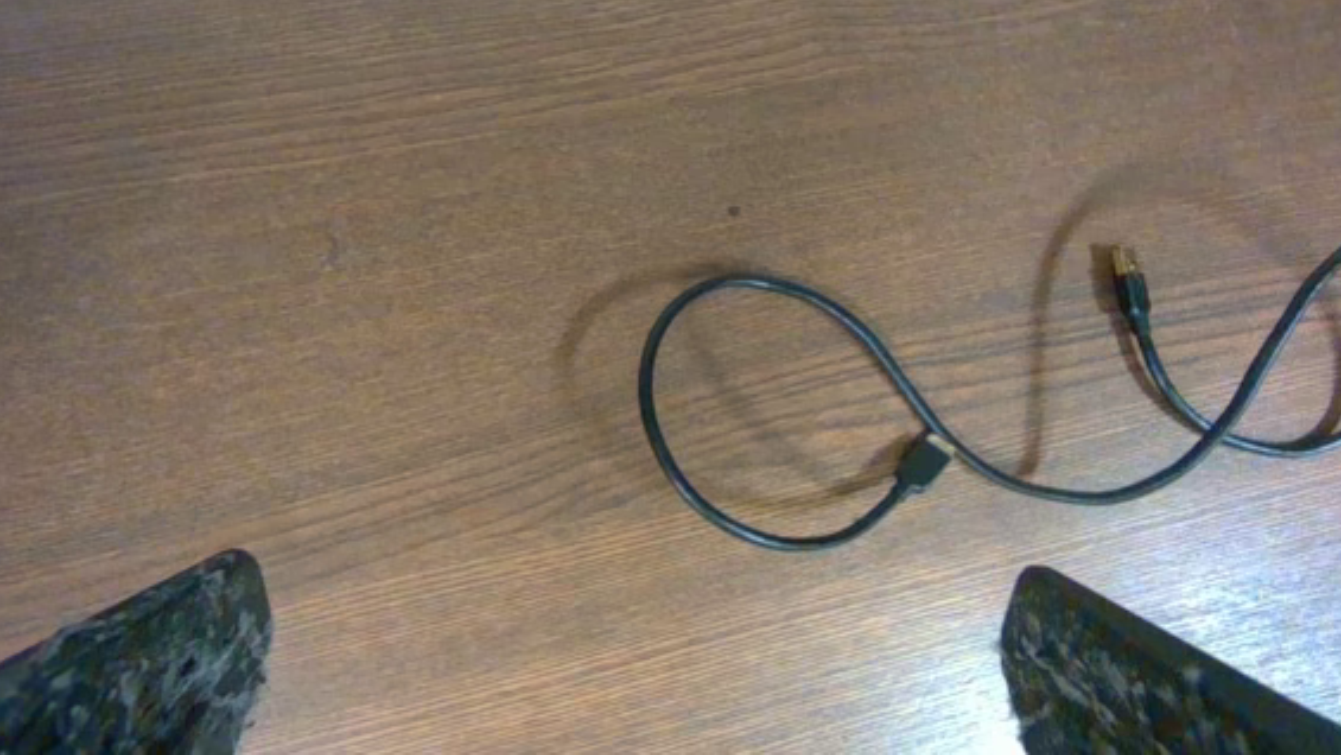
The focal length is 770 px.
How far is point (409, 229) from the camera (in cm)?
33.2
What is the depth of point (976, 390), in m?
0.345
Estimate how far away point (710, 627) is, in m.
0.318
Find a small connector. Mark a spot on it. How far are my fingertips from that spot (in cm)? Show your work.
Where the fingertips would meet: pixel (644, 601), depth ≈ 9.5 cm
Small connector: pixel (931, 454), depth ≈ 33.3 cm
Ahead = object depth − fingertip depth = 33.3 − 9.5 = 23.8 cm
Right of the fingertips ≈ 12.2 cm
Down from the fingertips ≈ 2.1 cm
Straight-line distance = √(ahead² + right² + down²) = √(23.8² + 12.2² + 2.1²) = 26.8 cm
